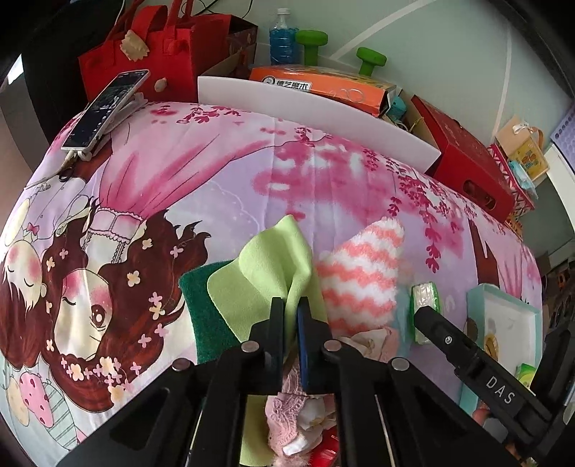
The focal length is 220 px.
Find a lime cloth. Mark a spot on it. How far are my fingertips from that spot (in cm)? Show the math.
Where the fingertips would meet: pixel (286, 304), depth ~ 13.1 cm
Lime cloth: pixel (274, 265), depth ~ 12.7 cm
Forward = object depth - fingertip depth = 12.7 - 13.1 = -0.4 cm
Right of the fingertips ~ -0.7 cm
Down from the fingertips ~ -2.4 cm
Straight-line distance = sqrt(forward**2 + right**2 + down**2) = sqrt((-0.4)**2 + (-0.7)**2 + (-2.4)**2) = 2.5 cm
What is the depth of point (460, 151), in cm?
30.9
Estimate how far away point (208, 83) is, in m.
0.251
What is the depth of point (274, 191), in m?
0.207
